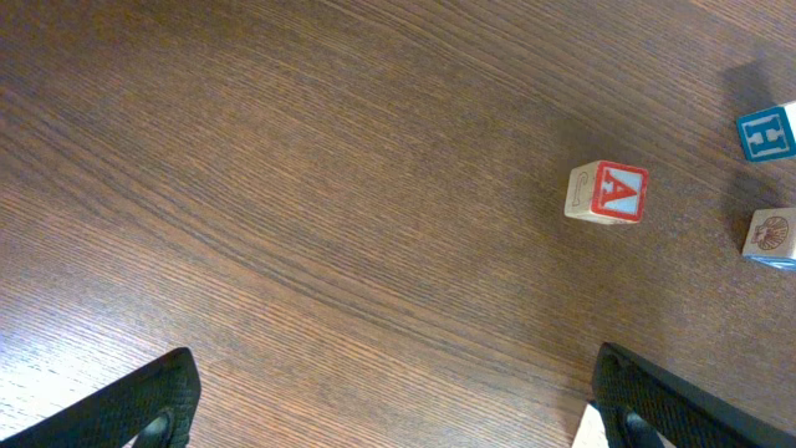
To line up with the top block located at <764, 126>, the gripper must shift right.
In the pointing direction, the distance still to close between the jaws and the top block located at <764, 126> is 6.8 inches.
